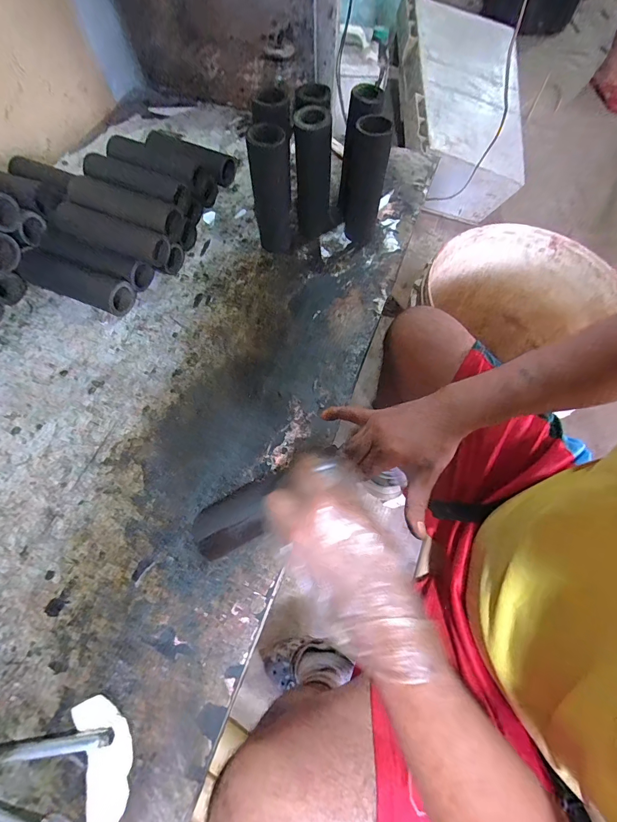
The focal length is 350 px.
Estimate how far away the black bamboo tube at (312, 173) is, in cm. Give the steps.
Edge pixels: (311, 105), (311, 240)
Physical size ~ 23.3 cm
Size in the image = 240 - 105 = 135 px
Depth = focal length * physical size / size in the image = 350 * 23.3 / 135 = 60.4 cm
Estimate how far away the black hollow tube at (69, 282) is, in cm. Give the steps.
Edge pixels: (20, 261), (134, 304)
Physical size ~ 19.8 cm
Size in the image = sqrt((134 - 20)**2 + (304 - 261)**2) = 122 px
Depth = focal length * physical size / size in the image = 350 * 19.8 / 122 = 56.8 cm
